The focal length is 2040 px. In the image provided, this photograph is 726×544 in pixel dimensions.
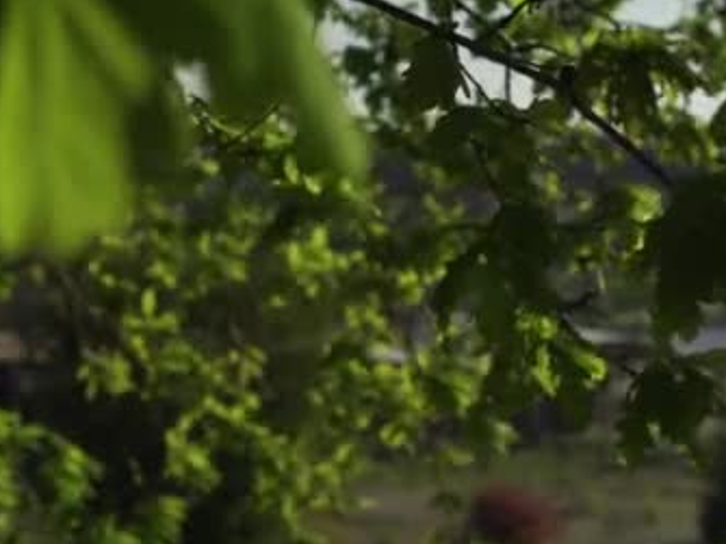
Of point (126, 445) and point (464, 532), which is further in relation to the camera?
point (126, 445)

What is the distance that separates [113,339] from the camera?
7.56 meters

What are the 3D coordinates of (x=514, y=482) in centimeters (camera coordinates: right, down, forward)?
(156, 217, 2098)

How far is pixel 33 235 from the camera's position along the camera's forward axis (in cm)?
71

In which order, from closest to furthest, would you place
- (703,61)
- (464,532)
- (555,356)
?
1. (555,356)
2. (703,61)
3. (464,532)

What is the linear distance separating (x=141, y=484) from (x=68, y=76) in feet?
22.0

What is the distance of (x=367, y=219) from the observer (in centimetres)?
466

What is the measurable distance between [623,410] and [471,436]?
2.16 metres

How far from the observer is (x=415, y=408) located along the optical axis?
6.78m

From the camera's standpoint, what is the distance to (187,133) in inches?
30.3

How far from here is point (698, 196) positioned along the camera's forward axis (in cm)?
224

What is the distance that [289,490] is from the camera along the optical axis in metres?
7.23

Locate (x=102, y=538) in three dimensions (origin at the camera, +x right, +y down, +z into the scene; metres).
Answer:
(-0.82, 0.84, 6.46)

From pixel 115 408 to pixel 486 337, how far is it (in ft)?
28.0

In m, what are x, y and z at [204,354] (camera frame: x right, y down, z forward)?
(-0.59, 0.31, 7.68)

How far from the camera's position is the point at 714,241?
2.21 m

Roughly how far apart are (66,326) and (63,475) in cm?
168

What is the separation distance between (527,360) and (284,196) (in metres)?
0.99

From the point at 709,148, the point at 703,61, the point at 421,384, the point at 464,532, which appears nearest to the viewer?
the point at 703,61

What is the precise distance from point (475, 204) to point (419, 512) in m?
13.6

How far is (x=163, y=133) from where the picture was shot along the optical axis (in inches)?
29.1

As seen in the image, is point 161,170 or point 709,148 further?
point 709,148

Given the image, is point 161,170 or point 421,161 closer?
point 161,170
